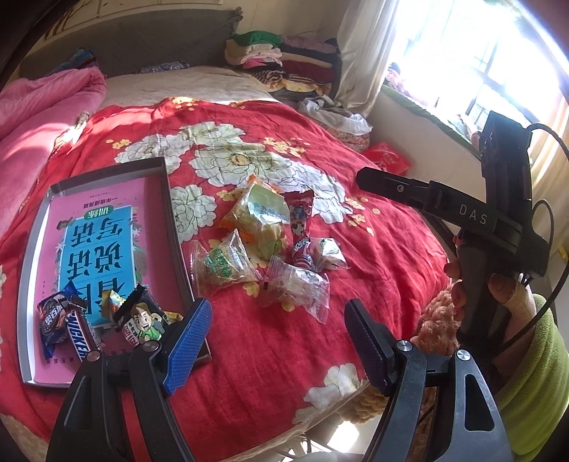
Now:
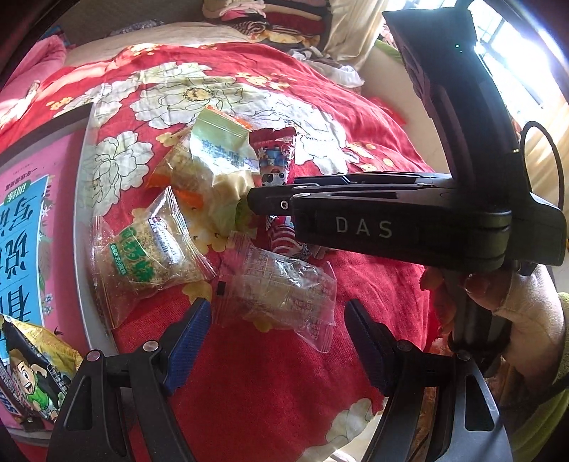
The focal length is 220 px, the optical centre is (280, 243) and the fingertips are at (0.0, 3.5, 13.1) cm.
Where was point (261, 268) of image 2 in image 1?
[288, 273]
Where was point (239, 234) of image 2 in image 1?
[275, 258]
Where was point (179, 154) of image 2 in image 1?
[239, 209]
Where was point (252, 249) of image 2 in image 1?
[283, 264]
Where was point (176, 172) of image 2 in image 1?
[239, 220]
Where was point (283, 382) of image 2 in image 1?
[298, 340]
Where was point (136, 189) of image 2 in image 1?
[209, 227]
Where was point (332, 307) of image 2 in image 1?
[327, 297]
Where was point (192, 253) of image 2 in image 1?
[249, 266]
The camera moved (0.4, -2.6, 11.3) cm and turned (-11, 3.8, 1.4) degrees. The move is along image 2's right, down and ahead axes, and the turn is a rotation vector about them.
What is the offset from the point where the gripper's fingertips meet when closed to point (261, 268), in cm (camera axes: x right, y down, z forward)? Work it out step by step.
In image 1: (288, 273)
Lens distortion: small
Without the rotation = (288, 273) rotated by (11, -3.8, -1.4) degrees = (274, 231)
Disparity in y = 231 - 268 = -37 px
Pixels from centre = 231 - 243 = -12 px
Depth = (focal length * move down - pixels from centre * move ahead) / disparity = (220 * (-2.6) - (-12) * 11.3) / (-37) = (-572 - (-135.6)) / (-37) = -436.4 / (-37) = 11.8 cm
Right of the camera = (x - centre x) * depth / focal length = (261 - 280) * 11.8 / 220 = -1.0 cm
Down from the camera = (y - centre y) * depth / focal length = (268 - 243) * 11.8 / 220 = 1.3 cm
From the fingertips = (right, down, depth) - fingertips = (-1.0, 1.3, 11.8) - (0.0, 3.5, 13.1) = (-1.0, -2.2, -1.3) cm
Between the fingers? no
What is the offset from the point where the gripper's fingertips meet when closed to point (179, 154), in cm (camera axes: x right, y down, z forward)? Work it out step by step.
In image 1: (239, 209)
Lens distortion: too large to triangulate
Estimated depth: about 13.6 cm
Right of the camera: about -7.2 cm
Down from the camera: about -6.4 cm
From the fingertips = (right, down, depth) - fingertips = (-7.2, -6.4, 13.6) - (0.0, 3.5, 13.1) = (-7.2, -9.9, 0.5) cm
Between the fingers? no
